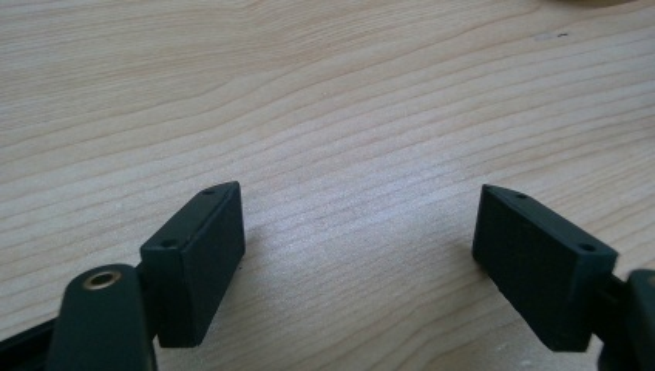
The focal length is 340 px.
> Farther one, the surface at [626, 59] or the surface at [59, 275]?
surface at [626, 59]
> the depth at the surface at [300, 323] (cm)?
10.1
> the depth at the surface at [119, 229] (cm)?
11.1
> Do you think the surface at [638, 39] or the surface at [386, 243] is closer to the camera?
surface at [386, 243]
